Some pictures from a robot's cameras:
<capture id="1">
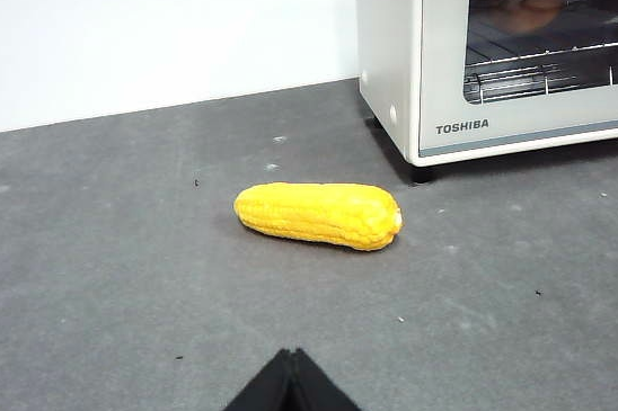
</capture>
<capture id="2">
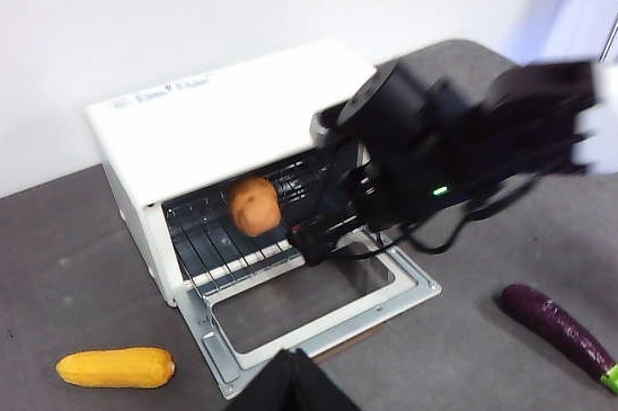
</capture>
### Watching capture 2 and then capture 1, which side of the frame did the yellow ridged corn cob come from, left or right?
left

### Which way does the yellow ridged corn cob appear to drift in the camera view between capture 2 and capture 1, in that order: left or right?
right

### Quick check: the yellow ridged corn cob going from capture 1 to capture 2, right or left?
left

